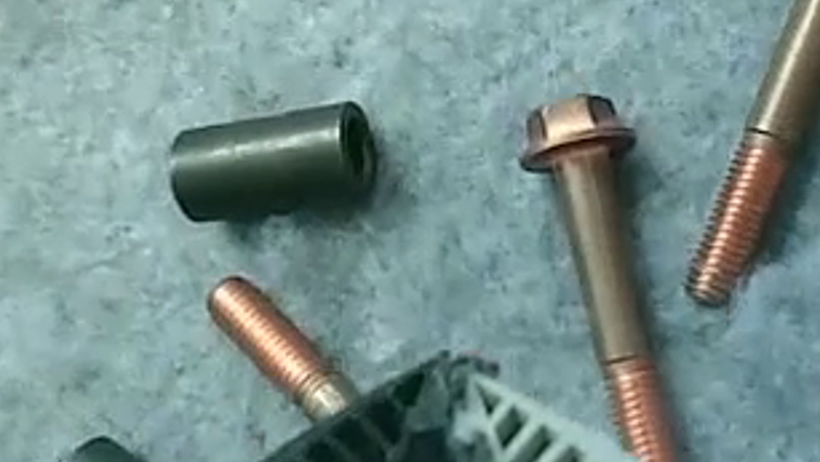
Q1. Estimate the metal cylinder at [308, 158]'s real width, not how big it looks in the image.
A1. About 17 millimetres.

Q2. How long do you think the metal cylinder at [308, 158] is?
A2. It's 37 millimetres long.

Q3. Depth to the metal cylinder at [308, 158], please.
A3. Its depth is about 213 millimetres.

